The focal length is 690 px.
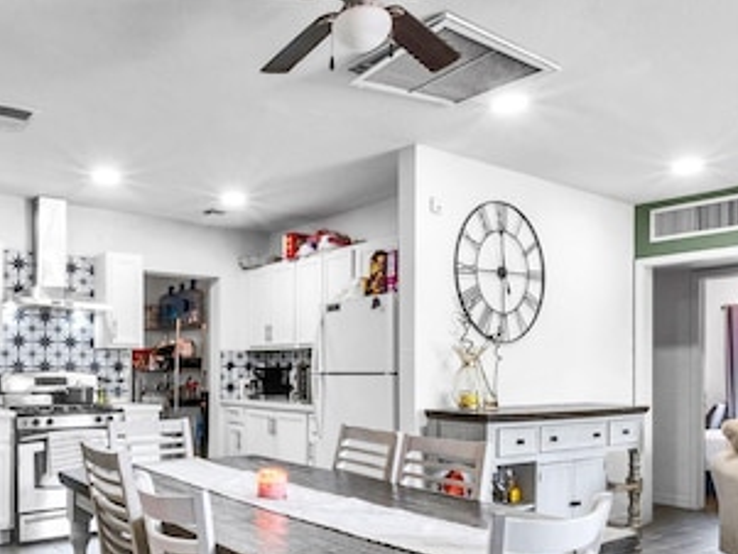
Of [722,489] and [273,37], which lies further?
[722,489]

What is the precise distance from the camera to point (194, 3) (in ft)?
8.44

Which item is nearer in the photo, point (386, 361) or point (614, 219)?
point (386, 361)

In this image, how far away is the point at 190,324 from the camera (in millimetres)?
6598

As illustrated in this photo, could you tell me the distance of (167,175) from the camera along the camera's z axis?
4.65 m

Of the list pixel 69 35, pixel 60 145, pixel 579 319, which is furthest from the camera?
pixel 579 319

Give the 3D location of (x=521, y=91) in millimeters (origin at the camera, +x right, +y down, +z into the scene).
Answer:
(710, -874, 3590)

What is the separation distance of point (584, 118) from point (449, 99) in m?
0.87

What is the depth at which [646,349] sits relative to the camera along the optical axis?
5.89 m

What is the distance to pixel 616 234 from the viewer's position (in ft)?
19.0

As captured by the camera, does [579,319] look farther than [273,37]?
Yes

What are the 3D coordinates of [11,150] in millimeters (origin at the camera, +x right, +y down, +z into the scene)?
(-2179, -755, 4044)

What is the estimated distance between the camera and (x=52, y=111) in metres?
3.49

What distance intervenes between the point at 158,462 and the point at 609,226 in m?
4.10

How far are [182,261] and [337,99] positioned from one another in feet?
9.66

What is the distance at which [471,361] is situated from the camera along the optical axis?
441 centimetres

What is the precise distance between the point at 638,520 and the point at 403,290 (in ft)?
8.49

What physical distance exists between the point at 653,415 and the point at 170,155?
466 centimetres

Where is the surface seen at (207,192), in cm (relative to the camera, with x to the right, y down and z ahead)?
(-123, -61, 512)

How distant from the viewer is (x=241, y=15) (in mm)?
2671

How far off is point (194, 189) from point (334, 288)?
1.28 meters

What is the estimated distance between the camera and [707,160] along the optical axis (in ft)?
15.7

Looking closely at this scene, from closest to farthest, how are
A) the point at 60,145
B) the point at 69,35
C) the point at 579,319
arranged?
the point at 69,35 → the point at 60,145 → the point at 579,319
